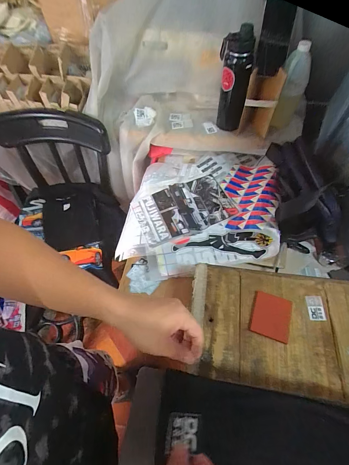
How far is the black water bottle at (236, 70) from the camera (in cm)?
75.7
